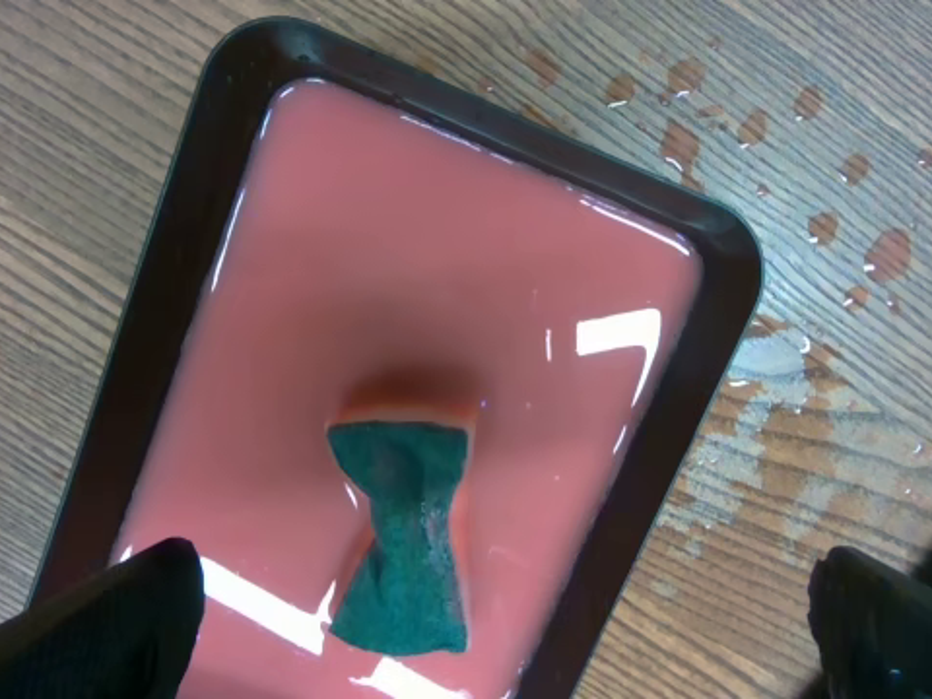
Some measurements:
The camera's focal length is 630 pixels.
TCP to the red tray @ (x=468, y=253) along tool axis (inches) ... 6.2
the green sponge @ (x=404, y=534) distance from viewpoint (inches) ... 8.7
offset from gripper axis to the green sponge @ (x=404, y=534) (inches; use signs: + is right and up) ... (-1.4, -3.3)
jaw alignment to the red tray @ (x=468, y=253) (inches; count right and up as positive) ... (-0.6, 0.1)
